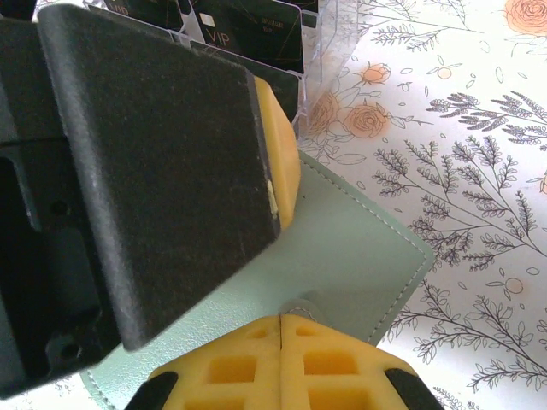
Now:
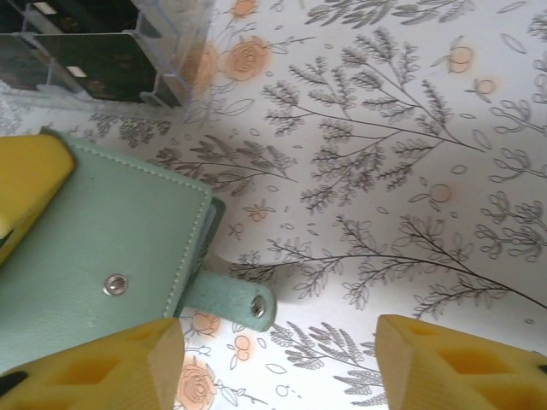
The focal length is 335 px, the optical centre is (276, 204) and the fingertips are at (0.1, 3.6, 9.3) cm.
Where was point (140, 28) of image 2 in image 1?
[307, 73]
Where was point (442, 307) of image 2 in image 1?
[498, 379]
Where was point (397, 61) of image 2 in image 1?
[499, 168]
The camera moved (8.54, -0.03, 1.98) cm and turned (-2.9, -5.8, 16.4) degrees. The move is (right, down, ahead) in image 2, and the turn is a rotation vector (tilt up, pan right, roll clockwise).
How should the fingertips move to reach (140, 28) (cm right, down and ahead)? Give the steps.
Match in image 1: (307, 73)
Lens distortion: small
With the camera's turn undone = (307, 73) rotated by (2.9, 5.8, -16.4) degrees = (300, 43)
Parallax in x = 300 - 140 = 160 px
Pixels from centre = 300 - 276 = 24 px
Depth = (focal length * move right - pixels from centre * move ahead) / parallax = (335 * 8.54 - 24 * 1.98) / 160 = (2860.9 - 47.52) / 160 = 2813.38 / 160 = 17.6 cm
Right of the camera ≈ -7.2 cm
Down from the camera ≈ -9.4 cm
From the fingertips = (right, down, depth) - fingertips = (-7.2, -9.4, 17.6) - (0.1, 3.6, 9.3) = (-7.3, -13.0, 8.3) cm
If I closed now, would that point be between the fingertips? no
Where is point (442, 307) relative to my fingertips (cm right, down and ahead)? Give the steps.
Match in image 1: (498, 379)
Lens distortion: small
With the camera's turn undone = (498, 379) rotated by (2.9, 5.8, -16.4) degrees = (587, 293)
Parallax in x = 587 - 442 = 145 px
Pixels from centre = 587 - 276 = 311 px
Depth = (focal length * move right - pixels from centre * move ahead) / parallax = (335 * 8.54 - 311 * 1.98) / 145 = (2860.9 - 615.78) / 145 = 2245.12 / 145 = 15.5 cm
Right of the camera = (x - centre x) * depth / focal length = (442 - 276) * 15.5 / 335 = 7.7 cm
Down from the camera = (y - centre y) * depth / focal length = (307 - 204) * 15.5 / 335 = 4.8 cm
From the fingertips = (right, down, depth) - fingertips = (7.7, 4.8, 15.5) - (0.1, 3.6, 9.3) = (7.6, 1.2, 6.2) cm
If I closed now, would that point be between the fingertips? no
